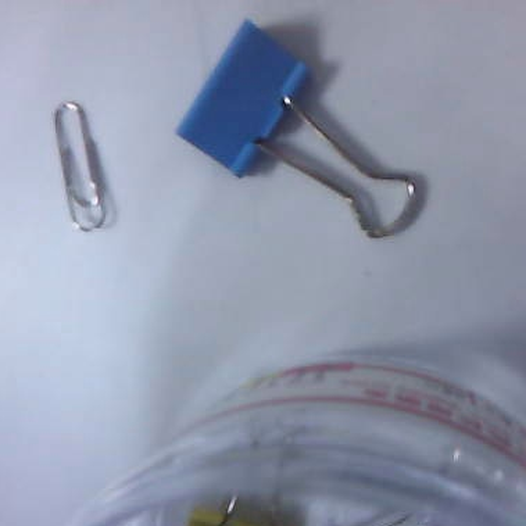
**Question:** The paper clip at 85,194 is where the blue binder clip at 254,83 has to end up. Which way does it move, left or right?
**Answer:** Left.

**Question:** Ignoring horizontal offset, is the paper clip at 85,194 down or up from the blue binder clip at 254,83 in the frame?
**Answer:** Down.

